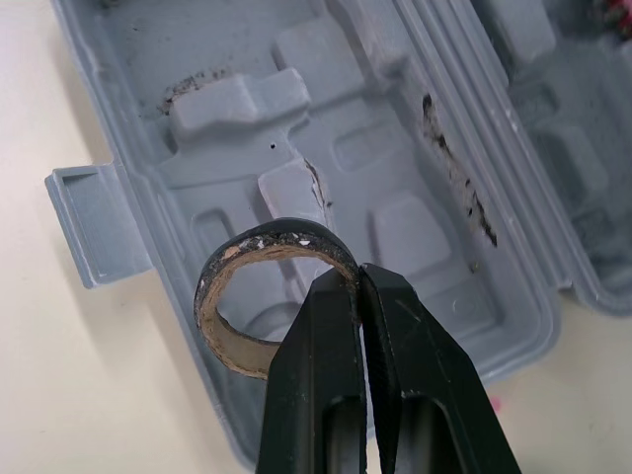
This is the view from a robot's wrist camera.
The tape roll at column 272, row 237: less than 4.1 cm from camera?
no
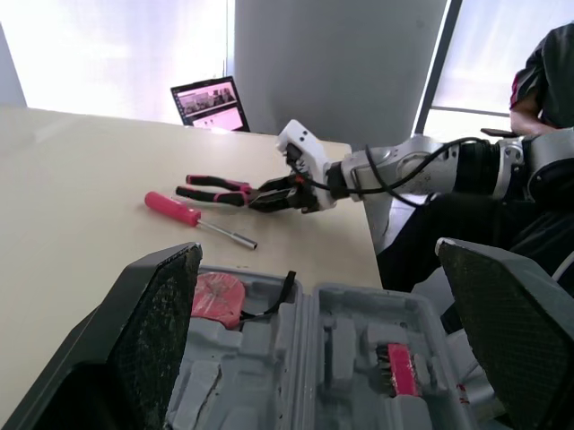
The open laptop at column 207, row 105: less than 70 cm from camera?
no
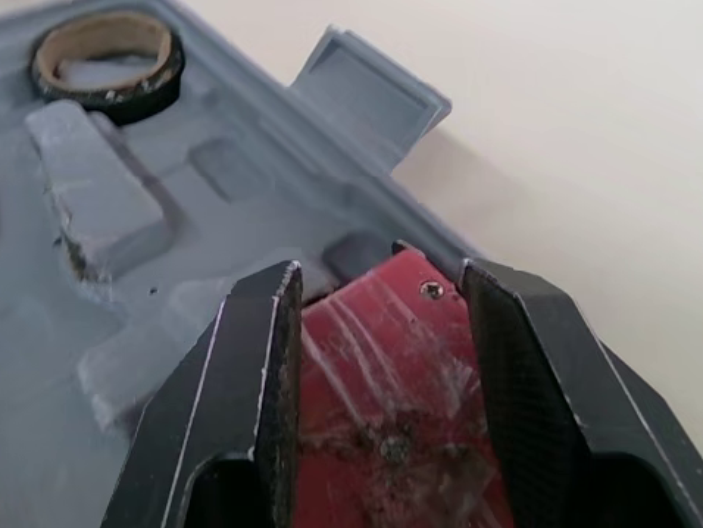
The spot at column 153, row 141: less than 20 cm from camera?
yes
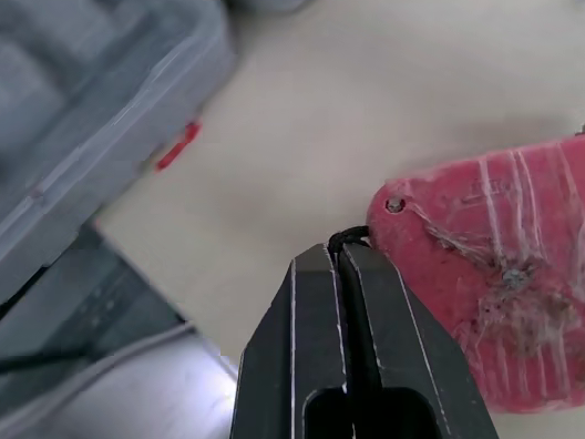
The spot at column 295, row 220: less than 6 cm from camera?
no
